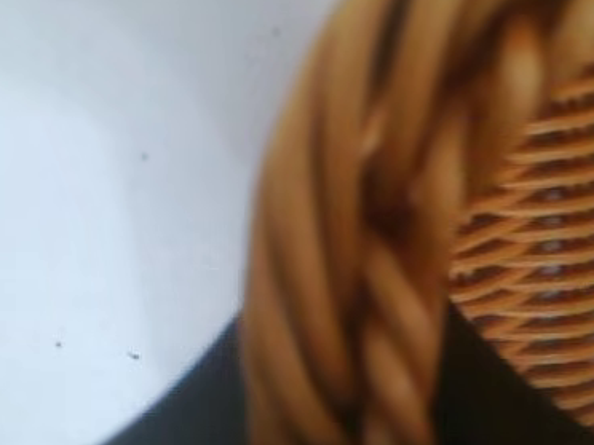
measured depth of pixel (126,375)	172 mm
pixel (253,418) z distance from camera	90 mm
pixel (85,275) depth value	163 mm
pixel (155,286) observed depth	166 mm
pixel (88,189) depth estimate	157 mm
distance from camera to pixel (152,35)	149 mm
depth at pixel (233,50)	152 mm
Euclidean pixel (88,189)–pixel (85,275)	17 mm
